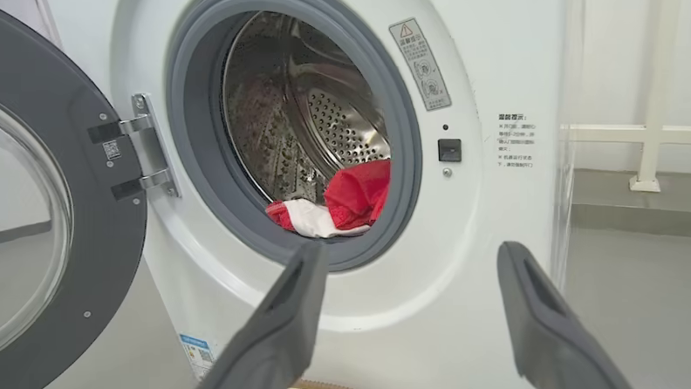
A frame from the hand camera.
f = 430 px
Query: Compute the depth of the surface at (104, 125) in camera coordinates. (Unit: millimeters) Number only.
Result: 555
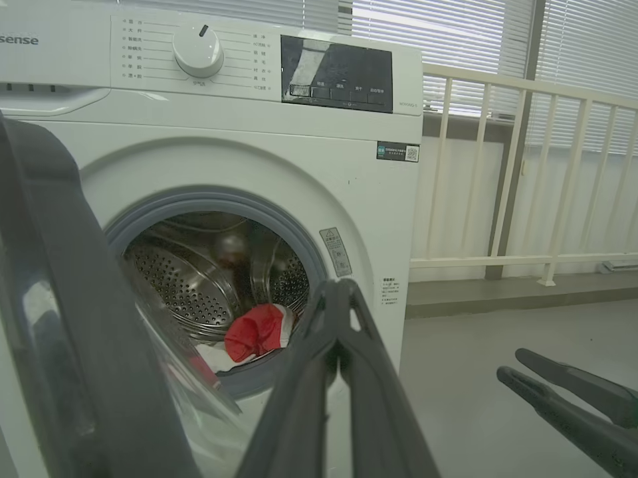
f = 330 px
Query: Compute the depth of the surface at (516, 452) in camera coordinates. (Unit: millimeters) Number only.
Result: 748
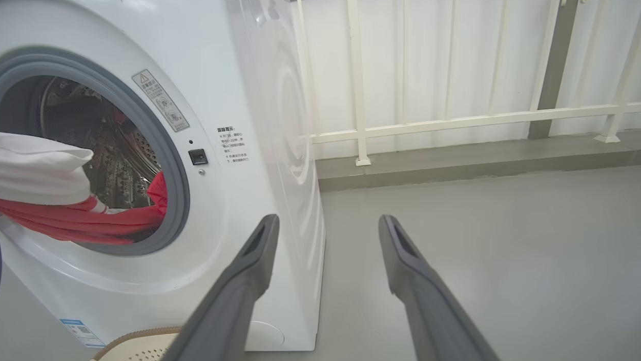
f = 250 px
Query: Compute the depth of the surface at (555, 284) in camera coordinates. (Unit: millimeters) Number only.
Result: 601
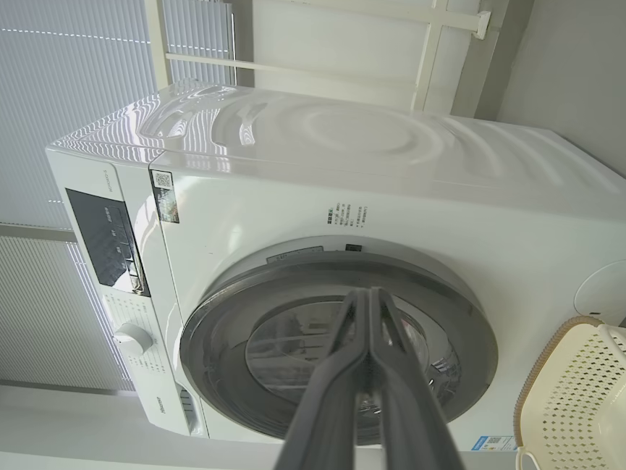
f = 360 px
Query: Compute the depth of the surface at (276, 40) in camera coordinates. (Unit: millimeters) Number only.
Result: 1291
